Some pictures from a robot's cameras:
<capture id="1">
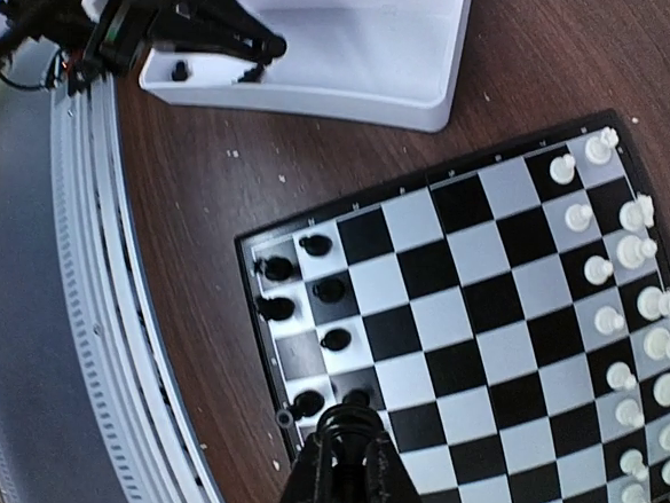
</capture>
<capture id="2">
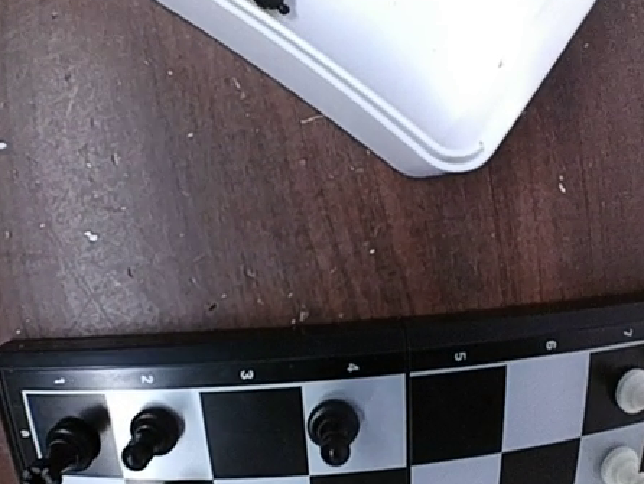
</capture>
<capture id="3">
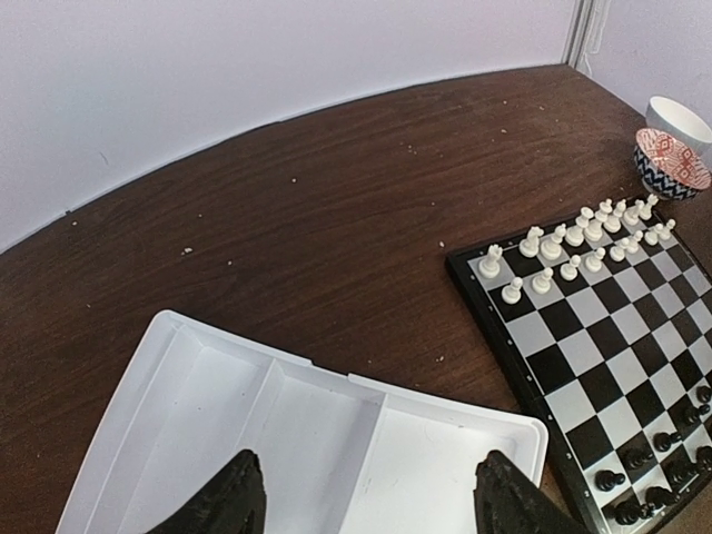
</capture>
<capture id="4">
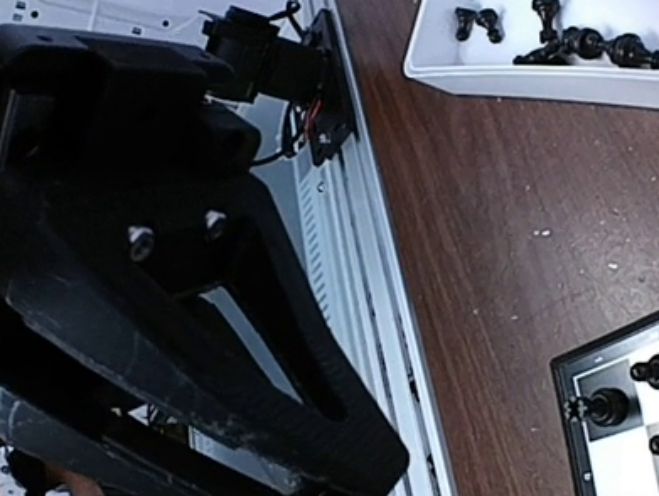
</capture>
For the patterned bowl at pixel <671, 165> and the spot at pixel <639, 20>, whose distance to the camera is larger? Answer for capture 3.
spot at pixel <639, 20>
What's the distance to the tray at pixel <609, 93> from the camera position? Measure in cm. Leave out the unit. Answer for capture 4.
24.8
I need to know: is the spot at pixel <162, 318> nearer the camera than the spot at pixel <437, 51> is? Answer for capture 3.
yes
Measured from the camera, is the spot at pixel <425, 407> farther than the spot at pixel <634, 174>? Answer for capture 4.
yes
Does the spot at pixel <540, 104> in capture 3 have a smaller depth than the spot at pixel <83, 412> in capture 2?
no
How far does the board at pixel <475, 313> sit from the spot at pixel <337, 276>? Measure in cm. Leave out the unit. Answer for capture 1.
8.9
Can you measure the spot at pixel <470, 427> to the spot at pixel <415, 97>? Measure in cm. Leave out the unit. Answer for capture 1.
22.3
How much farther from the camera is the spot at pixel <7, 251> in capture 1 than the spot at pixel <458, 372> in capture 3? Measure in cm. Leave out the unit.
14.7
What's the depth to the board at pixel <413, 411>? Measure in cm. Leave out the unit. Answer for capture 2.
14.4
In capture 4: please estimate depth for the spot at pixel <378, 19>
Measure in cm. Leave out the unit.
51.5
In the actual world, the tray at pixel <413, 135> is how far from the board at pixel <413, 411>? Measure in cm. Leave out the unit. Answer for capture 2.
8.3
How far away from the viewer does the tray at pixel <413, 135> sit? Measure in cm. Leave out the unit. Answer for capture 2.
11.5
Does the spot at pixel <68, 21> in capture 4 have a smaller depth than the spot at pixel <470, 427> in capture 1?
no
